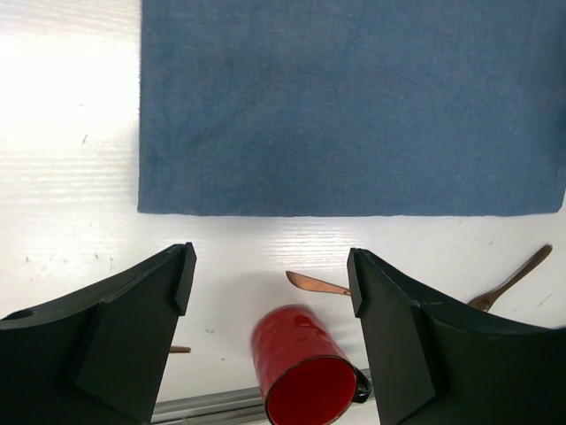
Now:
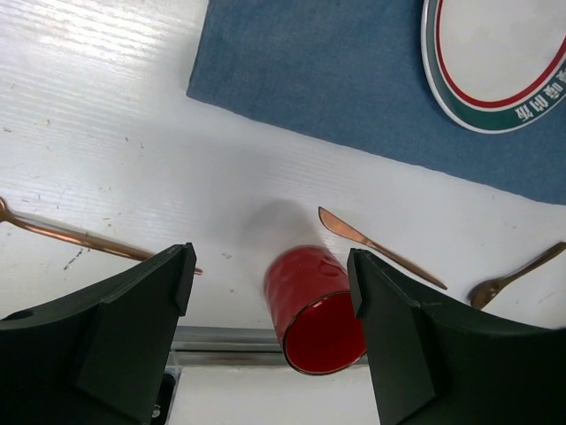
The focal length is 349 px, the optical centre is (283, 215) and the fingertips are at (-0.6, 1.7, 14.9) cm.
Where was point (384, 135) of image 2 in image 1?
[330, 198]
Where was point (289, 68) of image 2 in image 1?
[224, 166]
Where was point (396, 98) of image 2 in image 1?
[334, 163]
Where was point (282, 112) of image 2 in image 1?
[227, 203]
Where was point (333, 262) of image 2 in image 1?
[312, 321]
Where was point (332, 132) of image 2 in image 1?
[279, 208]
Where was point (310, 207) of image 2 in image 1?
[279, 273]
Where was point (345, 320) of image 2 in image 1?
[327, 379]
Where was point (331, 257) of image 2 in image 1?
[309, 315]
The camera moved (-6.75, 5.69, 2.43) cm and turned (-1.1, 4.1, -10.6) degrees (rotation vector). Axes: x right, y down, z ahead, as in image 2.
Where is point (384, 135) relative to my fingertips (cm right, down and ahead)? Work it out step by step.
Match in image 1: (330, 198)
Lens distortion: small
Corrected for the turn = (330, 198) rotated by (1.1, -4.1, 10.6) degrees = (308, 198)
Disparity in x = 308 − 384 = -76 px
Pixels from centre = 308 − 283 = 25 px
Depth = (focal length × move right − pixels from centre × move ahead) / disparity = (349 × (-6.75) − 25 × 2.43) / (-76) = (-2355.75 − 60.75) / (-76) = -2416.5 / (-76) = 31.8 cm
Right of the camera = (x − centre x) × depth / focal length = (384 − 283) × 31.8 / 349 = 9.2 cm
Down from the camera = (y − centre y) × depth / focal length = (135 − 215) × 31.8 / 349 = -7.3 cm
Offset = (right, down, depth) − fingertips = (9.2, -7.3, 31.8) − (-0.6, 1.7, 14.9) = (9.8, -9.0, 16.9) cm
Is that point where the fingertips would close? no
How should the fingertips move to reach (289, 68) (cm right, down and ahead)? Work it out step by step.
Match in image 1: (224, 166)
Lens distortion: small
Corrected for the turn = (224, 166) rotated by (1.1, -4.1, 10.6) degrees = (209, 146)
Disparity in x = 209 − 289 = -80 px
Pixels from centre = 209 − 283 = -74 px
Depth = (focal length × move right − pixels from centre × move ahead) / disparity = (349 × (-6.75) − (-74) × 2.43) / (-80) = (-2355.75 − (-179.82)) / (-80) = -2175.93 / (-80) = 27.2 cm
Right of the camera = (x − centre x) × depth / focal length = (289 − 283) × 27.2 / 349 = 0.5 cm
Down from the camera = (y − centre y) × depth / focal length = (68 − 215) × 27.2 / 349 = -11.5 cm
Offset = (right, down, depth) − fingertips = (0.5, -11.5, 27.2) − (-0.6, 1.7, 14.9) = (1.1, -13.2, 12.3) cm
Is that point where the fingertips would close? no
